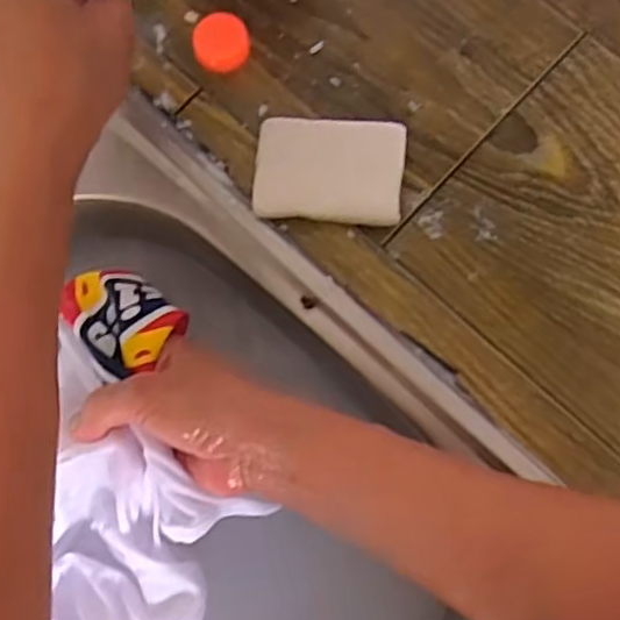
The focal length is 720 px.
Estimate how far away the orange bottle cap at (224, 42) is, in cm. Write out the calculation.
Edges: (220, 11), (220, 73)
True size: about 3.6 cm
Apparent size = 73 - 11 = 62 px
Depth = focal length * true size / apparent size = 720 * 3.6 / 62 = 41.8 cm
